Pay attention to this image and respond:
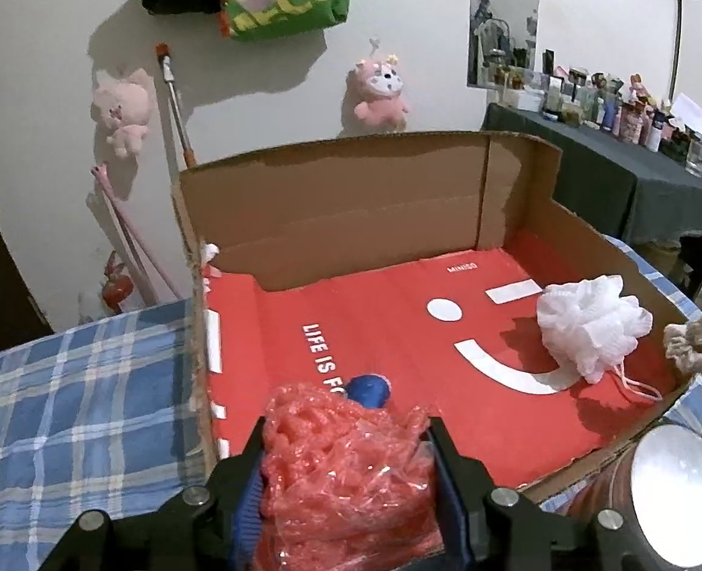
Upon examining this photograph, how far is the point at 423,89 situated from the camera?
3.641ft

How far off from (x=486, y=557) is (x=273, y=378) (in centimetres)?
22.0

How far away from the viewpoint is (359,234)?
0.349m

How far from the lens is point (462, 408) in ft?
0.797

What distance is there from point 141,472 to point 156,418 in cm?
4.7

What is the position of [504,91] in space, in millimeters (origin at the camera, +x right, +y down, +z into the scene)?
(535, -708, 1111)

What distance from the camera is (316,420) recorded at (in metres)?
0.103

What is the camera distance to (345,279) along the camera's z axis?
366 millimetres

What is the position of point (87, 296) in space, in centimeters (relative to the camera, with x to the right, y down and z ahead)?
(-103.8, 1.0, 119.4)

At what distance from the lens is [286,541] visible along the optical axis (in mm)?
80

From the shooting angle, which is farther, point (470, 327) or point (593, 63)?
point (593, 63)

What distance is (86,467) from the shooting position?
20.1cm

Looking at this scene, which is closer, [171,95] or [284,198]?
[284,198]

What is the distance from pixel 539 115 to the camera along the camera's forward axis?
106.1 cm

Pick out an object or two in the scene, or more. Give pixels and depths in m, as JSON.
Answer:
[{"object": "red-lined cardboard box", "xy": [385, 337], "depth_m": 0.303}]

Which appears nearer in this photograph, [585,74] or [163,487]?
[163,487]

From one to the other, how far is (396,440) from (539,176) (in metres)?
0.361

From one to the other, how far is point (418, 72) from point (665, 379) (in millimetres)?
1149
